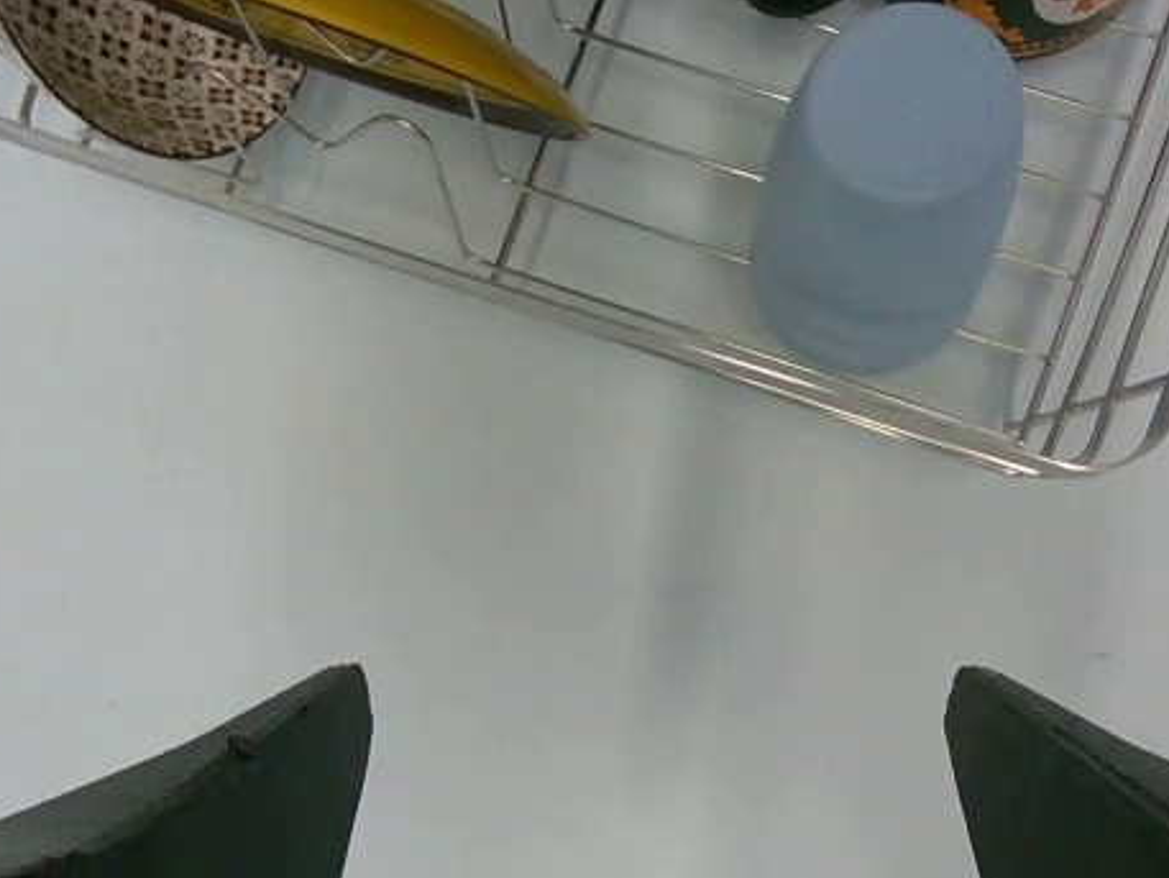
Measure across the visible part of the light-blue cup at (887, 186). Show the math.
Physical size ≈ 6.3 cm
Opposite edges: (773, 149), (1006, 226)
Apparent size = √((1006 − 773)² + (226 − 149)²) = 245 px
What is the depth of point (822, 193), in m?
0.245
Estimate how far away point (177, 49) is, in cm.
35.8
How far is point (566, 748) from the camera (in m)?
0.369
